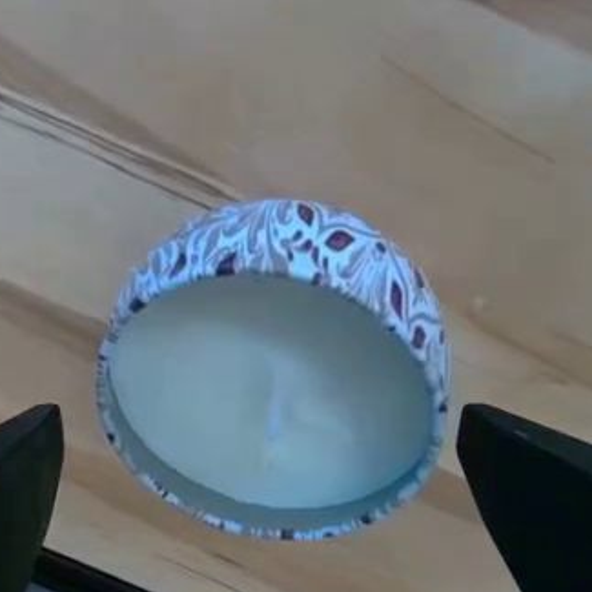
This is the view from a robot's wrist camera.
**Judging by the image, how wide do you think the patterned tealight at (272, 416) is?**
It's about 58 millimetres across.

